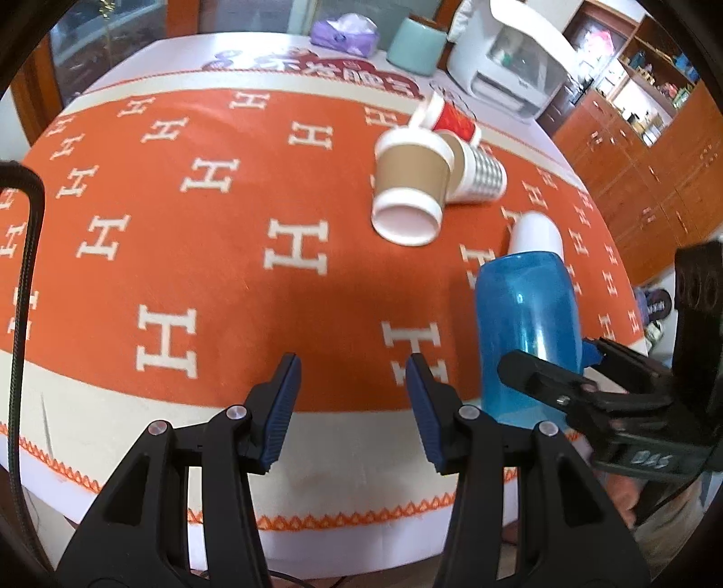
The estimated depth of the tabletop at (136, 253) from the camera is 166 mm.
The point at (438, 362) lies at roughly 197 mm from the camera.
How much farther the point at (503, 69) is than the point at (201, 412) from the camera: 270 mm.
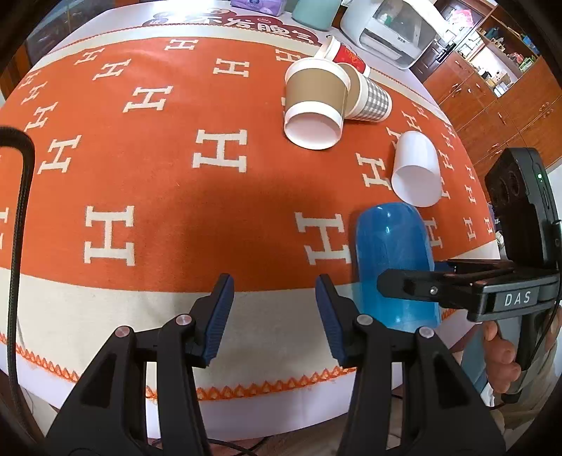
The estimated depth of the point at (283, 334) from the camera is 143 mm.
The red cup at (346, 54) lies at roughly 235 mm from the camera.
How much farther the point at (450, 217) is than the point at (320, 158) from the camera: 59 mm.
